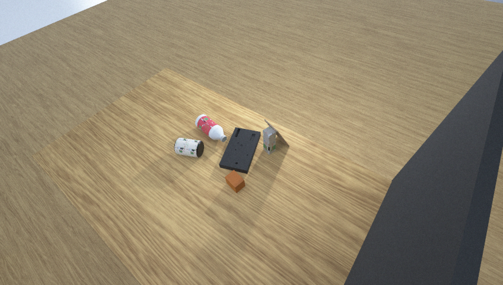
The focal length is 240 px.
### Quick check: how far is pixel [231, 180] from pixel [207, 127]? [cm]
Roughly 29.4 cm.

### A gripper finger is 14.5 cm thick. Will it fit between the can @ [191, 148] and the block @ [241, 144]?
No.

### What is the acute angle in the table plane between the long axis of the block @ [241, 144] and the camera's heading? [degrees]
Roughly 21 degrees.

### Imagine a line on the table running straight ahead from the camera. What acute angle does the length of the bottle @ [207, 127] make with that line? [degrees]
Roughly 41 degrees.

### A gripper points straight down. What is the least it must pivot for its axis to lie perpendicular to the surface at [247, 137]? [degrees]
Roughly 1 degree.

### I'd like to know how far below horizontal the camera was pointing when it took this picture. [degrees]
Roughly 52 degrees.

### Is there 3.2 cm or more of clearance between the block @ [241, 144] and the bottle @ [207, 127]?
No.

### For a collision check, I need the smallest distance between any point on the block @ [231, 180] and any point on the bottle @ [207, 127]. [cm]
Roughly 17.2 cm.

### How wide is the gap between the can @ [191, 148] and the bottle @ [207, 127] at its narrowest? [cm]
Roughly 4.4 cm.

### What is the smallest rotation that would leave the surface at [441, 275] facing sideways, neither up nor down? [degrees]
Roughly 0 degrees.

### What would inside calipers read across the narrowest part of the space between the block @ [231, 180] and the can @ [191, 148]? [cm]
Roughly 17.0 cm.

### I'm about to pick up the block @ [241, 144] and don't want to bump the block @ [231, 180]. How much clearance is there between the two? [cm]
Roughly 2.2 cm.

